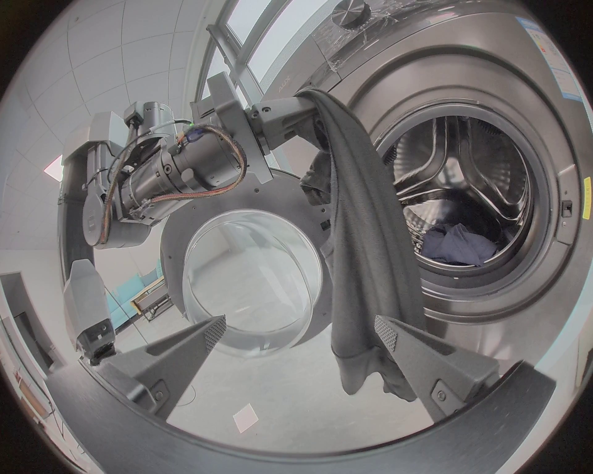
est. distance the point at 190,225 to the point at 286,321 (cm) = 30.0
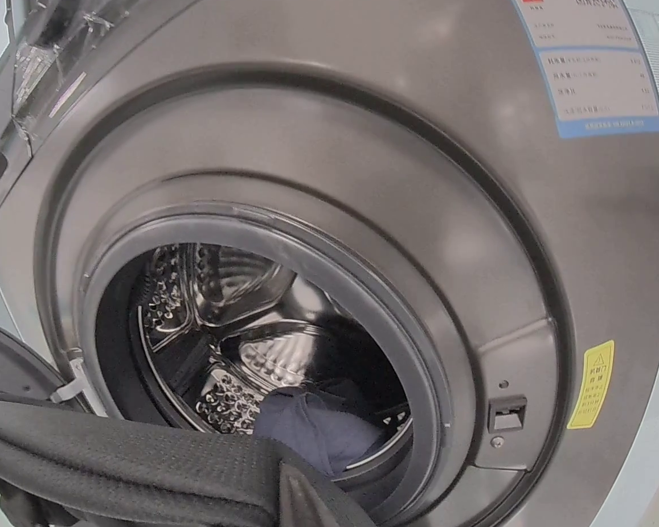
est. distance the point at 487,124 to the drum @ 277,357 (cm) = 49.1
